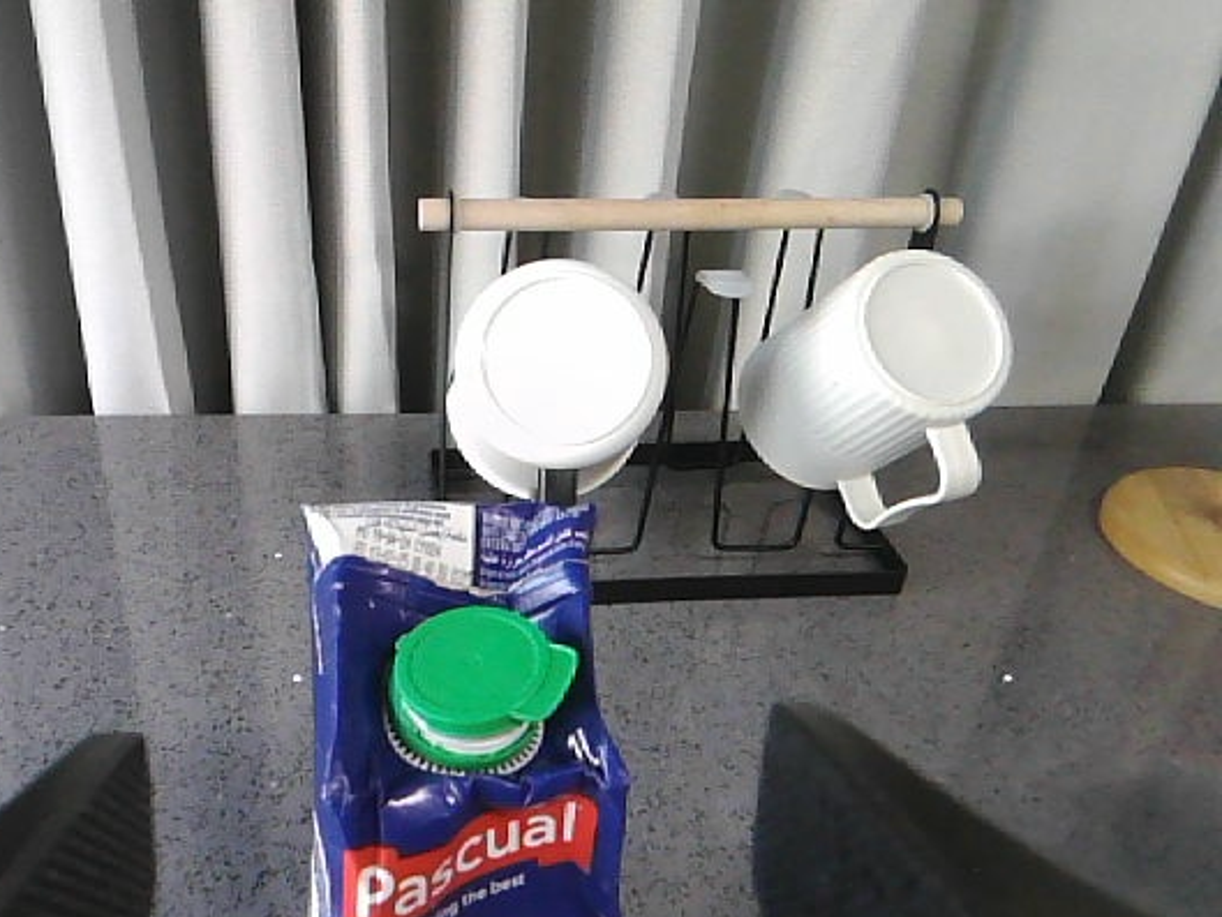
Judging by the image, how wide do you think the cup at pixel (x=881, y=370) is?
Looks like 4 in.
